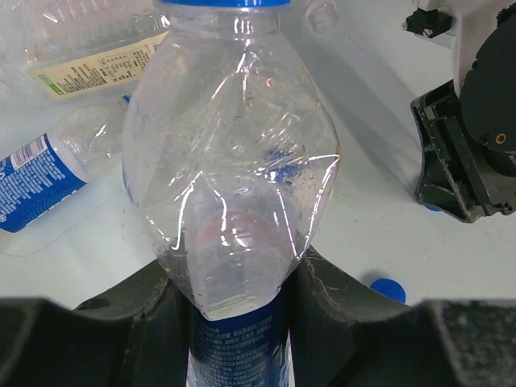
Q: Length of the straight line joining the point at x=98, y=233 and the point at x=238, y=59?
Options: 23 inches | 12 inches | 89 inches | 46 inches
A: 12 inches
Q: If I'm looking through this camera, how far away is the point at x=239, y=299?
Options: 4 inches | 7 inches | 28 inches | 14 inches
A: 4 inches
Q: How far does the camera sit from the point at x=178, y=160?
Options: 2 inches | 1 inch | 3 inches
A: 3 inches
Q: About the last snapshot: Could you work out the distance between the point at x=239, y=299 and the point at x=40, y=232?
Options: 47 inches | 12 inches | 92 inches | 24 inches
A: 12 inches
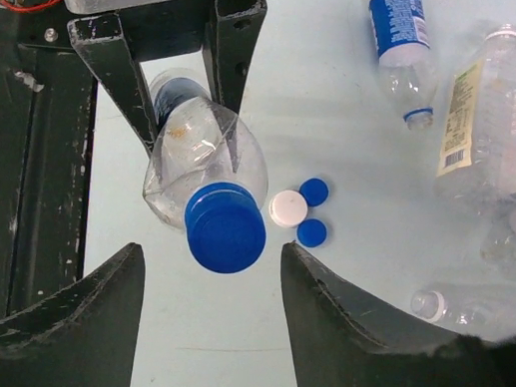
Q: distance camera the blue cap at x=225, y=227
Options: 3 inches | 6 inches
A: 6 inches
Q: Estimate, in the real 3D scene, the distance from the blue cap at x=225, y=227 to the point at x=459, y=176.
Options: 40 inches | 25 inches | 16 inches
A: 16 inches
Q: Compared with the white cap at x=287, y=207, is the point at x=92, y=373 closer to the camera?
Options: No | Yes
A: Yes
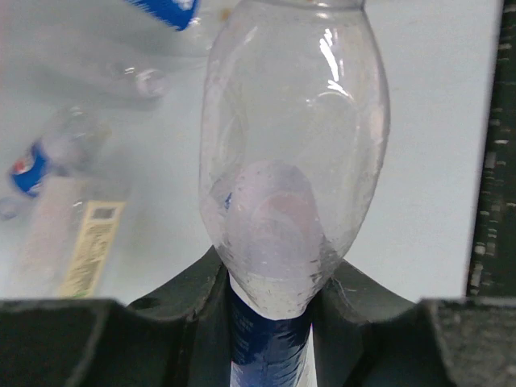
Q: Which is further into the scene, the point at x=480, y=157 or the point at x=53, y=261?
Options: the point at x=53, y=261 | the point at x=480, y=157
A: the point at x=53, y=261
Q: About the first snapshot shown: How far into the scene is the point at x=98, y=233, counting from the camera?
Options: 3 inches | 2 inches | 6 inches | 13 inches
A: 13 inches
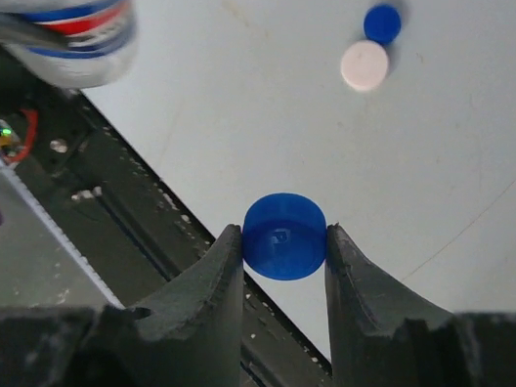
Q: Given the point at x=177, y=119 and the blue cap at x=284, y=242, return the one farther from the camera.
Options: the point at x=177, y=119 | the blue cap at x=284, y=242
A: the point at x=177, y=119
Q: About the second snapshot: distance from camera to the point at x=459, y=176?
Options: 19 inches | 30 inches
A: 19 inches
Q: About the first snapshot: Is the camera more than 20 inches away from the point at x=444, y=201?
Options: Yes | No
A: No
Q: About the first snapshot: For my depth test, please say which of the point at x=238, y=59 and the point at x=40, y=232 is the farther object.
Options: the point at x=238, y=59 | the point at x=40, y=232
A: the point at x=40, y=232
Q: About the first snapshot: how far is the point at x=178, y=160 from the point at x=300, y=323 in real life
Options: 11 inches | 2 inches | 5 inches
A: 2 inches
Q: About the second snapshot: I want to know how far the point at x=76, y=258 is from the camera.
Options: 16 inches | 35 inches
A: 16 inches
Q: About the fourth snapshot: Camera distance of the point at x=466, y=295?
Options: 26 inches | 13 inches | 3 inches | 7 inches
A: 13 inches
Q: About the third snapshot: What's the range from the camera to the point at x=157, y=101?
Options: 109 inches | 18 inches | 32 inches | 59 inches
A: 18 inches
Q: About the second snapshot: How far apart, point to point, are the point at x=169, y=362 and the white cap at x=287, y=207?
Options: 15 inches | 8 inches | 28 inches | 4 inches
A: 8 inches
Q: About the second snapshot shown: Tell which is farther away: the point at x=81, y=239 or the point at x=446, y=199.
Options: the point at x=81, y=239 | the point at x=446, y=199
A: the point at x=446, y=199
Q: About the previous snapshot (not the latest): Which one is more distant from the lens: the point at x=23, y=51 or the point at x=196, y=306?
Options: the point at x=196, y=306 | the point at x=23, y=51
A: the point at x=23, y=51
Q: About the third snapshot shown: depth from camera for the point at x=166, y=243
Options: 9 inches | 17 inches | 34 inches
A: 17 inches
